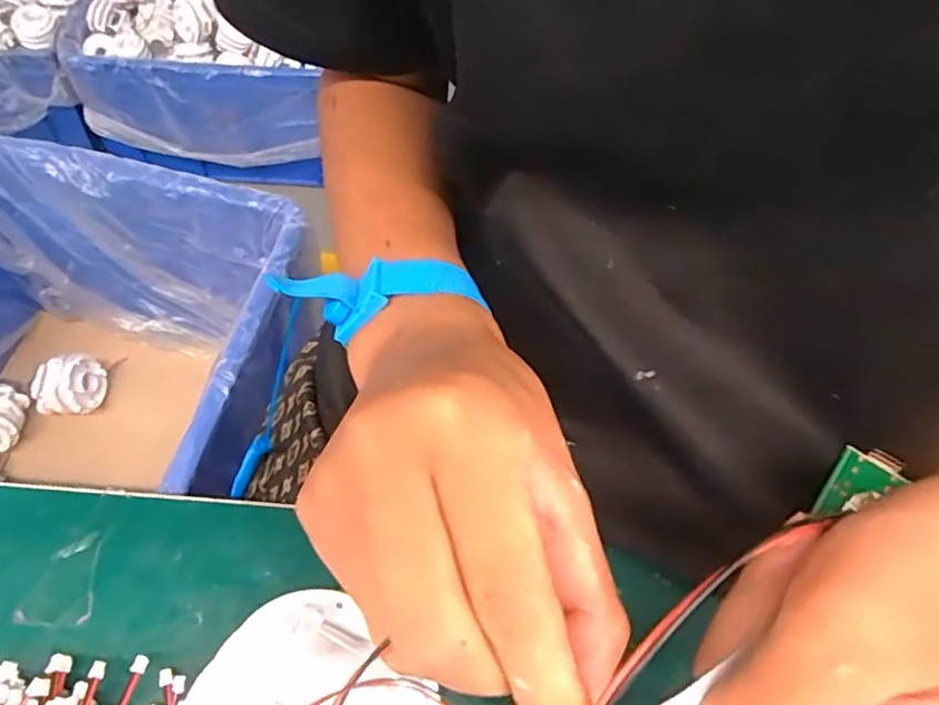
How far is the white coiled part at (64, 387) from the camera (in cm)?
77.4
